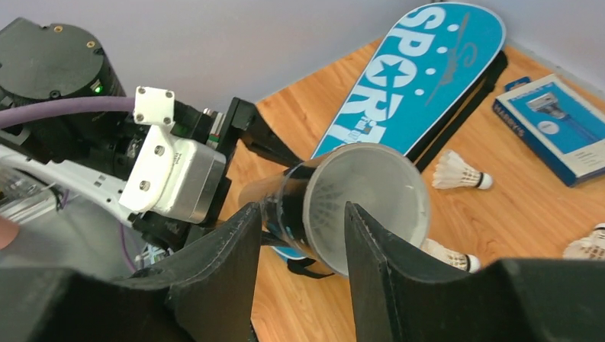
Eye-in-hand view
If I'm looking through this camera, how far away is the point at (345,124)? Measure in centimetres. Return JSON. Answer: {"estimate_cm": 64.3}
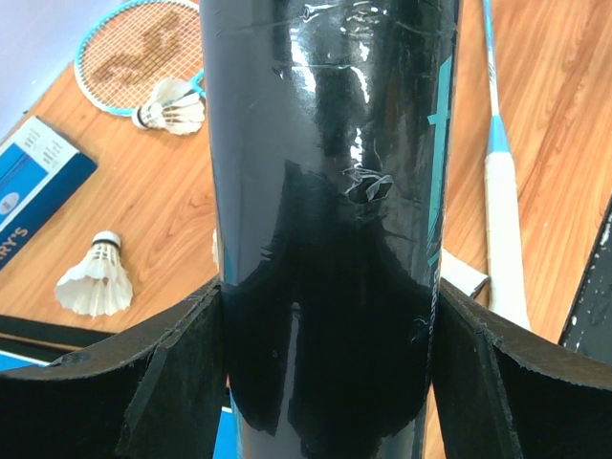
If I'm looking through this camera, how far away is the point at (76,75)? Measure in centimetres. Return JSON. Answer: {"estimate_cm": 59.9}
